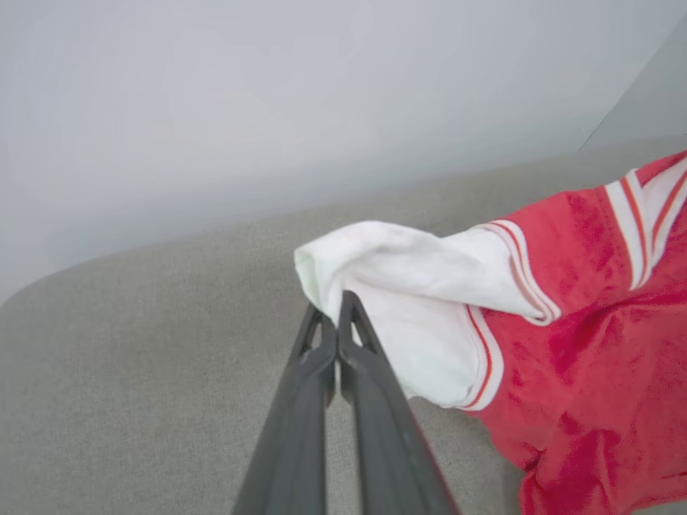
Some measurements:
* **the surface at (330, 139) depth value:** 18.8 in
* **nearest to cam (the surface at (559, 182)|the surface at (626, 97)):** the surface at (559, 182)
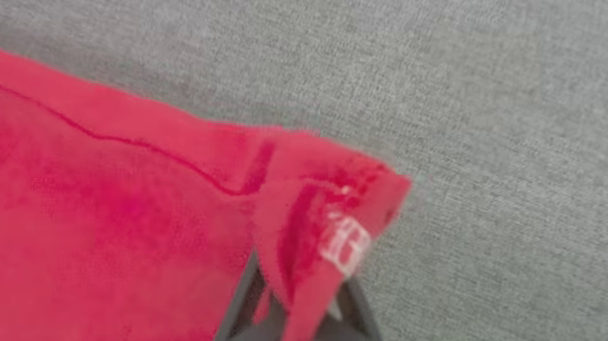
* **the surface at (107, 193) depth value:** 7.3 in
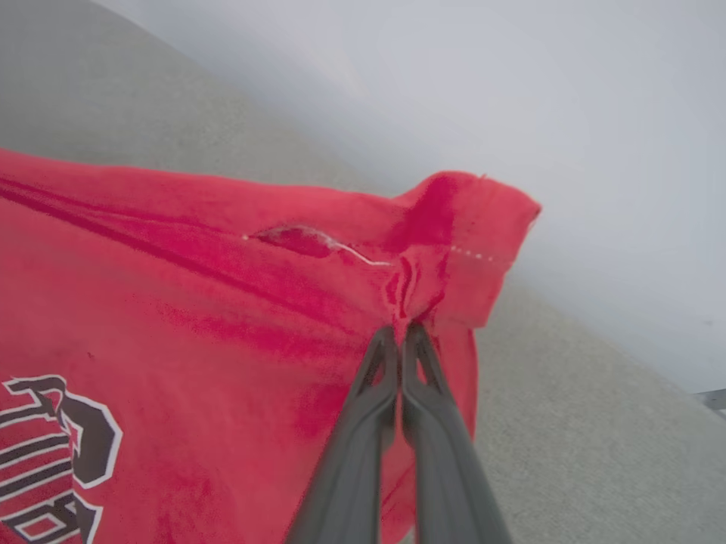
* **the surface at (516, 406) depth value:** 11.0 in
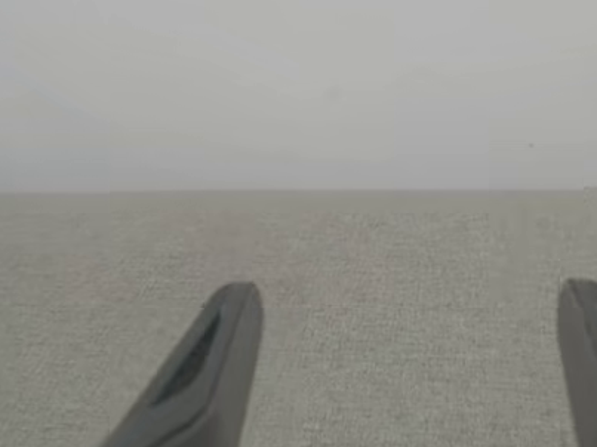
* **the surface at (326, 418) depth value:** 11.2 in
